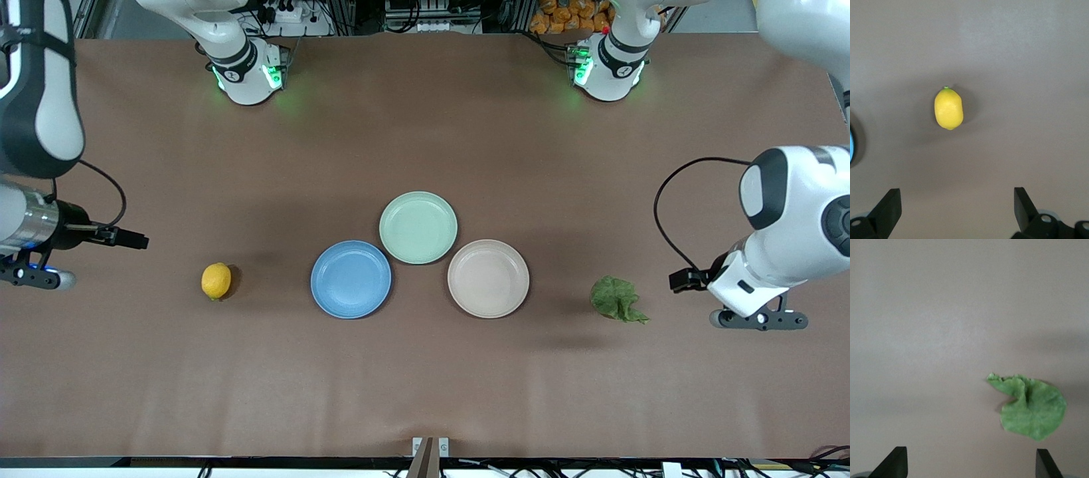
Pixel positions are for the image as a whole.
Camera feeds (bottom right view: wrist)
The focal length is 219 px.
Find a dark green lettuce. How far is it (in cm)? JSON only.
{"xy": [1031, 407], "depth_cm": 37.2}
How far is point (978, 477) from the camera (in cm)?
40.9
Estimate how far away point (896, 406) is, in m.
0.403
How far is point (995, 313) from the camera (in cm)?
36.1
